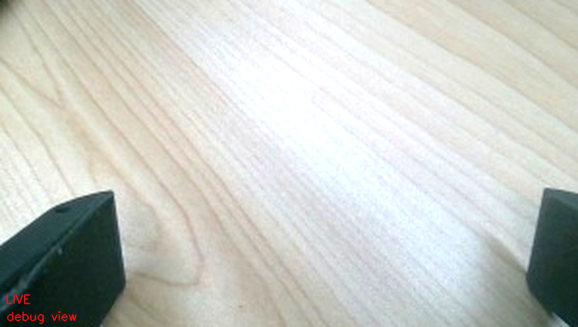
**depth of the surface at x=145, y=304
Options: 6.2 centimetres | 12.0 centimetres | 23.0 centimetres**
12.0 centimetres

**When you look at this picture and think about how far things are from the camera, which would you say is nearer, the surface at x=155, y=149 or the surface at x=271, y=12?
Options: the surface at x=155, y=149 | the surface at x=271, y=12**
the surface at x=155, y=149

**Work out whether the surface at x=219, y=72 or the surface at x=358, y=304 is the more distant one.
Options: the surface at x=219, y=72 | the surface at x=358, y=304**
the surface at x=219, y=72

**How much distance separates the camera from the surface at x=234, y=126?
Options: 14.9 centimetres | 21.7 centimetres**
14.9 centimetres

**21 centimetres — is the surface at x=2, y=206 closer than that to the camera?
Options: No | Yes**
Yes

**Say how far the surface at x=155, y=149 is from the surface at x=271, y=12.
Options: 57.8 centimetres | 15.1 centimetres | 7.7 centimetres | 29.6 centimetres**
7.7 centimetres

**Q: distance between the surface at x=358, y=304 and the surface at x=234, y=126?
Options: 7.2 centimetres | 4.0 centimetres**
7.2 centimetres

